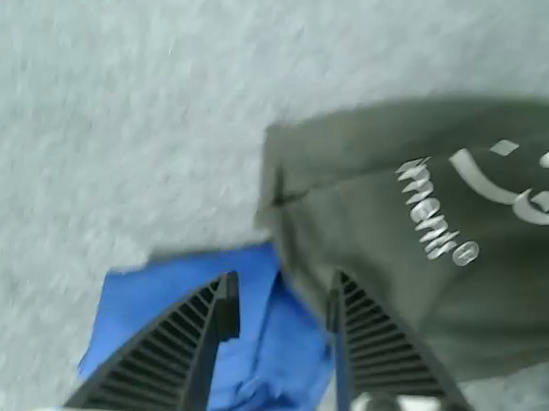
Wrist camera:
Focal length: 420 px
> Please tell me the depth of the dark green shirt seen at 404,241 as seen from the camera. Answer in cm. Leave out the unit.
29.3
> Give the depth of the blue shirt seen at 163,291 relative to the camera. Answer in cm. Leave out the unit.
26.7
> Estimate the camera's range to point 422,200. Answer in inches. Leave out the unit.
11.7
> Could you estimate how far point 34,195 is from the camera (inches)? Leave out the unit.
14.1
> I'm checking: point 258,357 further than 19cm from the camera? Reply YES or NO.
YES.
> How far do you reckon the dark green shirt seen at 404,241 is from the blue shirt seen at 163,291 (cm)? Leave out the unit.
16.5
